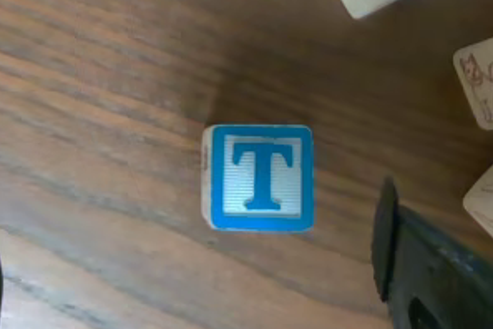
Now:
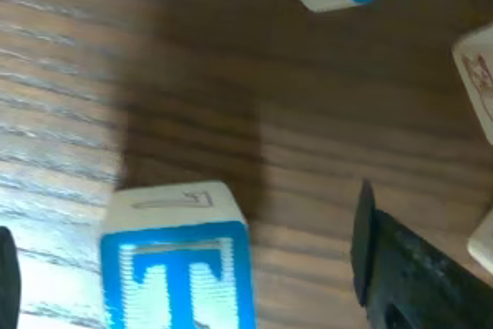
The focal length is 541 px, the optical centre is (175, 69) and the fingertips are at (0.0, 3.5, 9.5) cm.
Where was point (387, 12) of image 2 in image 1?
[408, 24]
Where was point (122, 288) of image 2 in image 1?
[223, 166]
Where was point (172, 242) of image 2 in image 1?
[261, 136]
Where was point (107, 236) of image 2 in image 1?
[216, 129]
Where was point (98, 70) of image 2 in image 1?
[204, 42]
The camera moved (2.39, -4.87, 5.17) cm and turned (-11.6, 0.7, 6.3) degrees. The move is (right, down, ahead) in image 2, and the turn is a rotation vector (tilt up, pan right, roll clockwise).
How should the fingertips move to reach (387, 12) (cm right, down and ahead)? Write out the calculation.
Same point in image 1: (408, 24)
Lens distortion: small
Without the rotation = (408, 24) rotated by (11.6, -0.7, -6.3) degrees = (397, -115)
Shift in y = -115 - 12 = -127 px
Pixels from centre = -115 - 69 = -184 px
Depth = (focal length · move down - pixels from centre · move ahead) / shift = (541 · (-4.87) - (-184) · 5.17) / (-127) = (-2634.67 - (-951.28)) / (-127) = -1683.39 / (-127) = 13.3 cm
Right of the camera = (x - centre x) · depth / focal length = (387 - 175) · 13.3 / 541 = 5.2 cm
Down from the camera = (y - centre y) · depth / focal length = (12 - 69) · 13.3 / 541 = -1.4 cm
From the fingertips = (right, down, depth) - fingertips = (5.2, -1.4, 13.3) - (0.0, 3.5, 9.5) = (5.2, -4.9, 3.8) cm
If I closed now, would that point be between the fingertips? no
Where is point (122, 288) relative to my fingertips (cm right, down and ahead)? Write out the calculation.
Same point in image 1: (223, 166)
Lens distortion: small
Without the rotation = (223, 166) rotated by (11.6, -0.7, -6.3) degrees = (220, 50)
Shift in y = 50 - 288 = -238 px
Pixels from centre = 50 - 69 = -19 px
Depth = (focal length · move down - pixels from centre · move ahead) / shift = (541 · (-4.87) - (-19) · 5.17) / (-238) = (-2634.67 - (-98.23)) / (-238) = -2536.44 / (-238) = 10.7 cm
Right of the camera = (x - centre x) · depth / focal length = (122 - 175) · 10.7 / 541 = -1.0 cm
Down from the camera = (y - centre y) · depth / focal length = (288 - 69) · 10.7 / 541 = 4.3 cm
From the fingertips = (right, down, depth) - fingertips = (-1.0, 4.3, 10.7) - (0.0, 3.5, 9.5) = (-1.0, 0.8, 1.2) cm
If I closed now, would that point be between the fingertips? maybe
